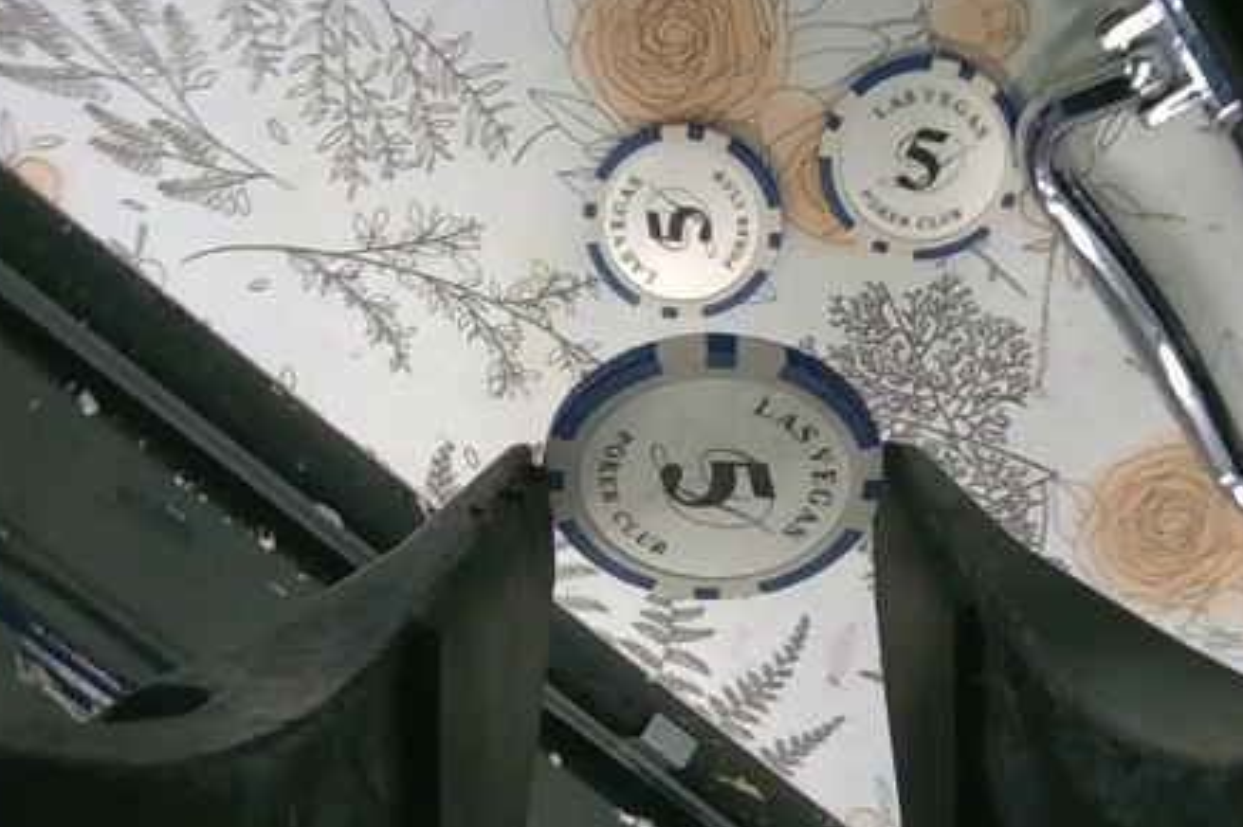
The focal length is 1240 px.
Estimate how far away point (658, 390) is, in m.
0.134
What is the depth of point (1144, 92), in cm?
20.6
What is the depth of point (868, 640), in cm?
10.3
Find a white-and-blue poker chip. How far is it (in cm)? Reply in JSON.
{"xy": [914, 149], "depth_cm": 23.9}
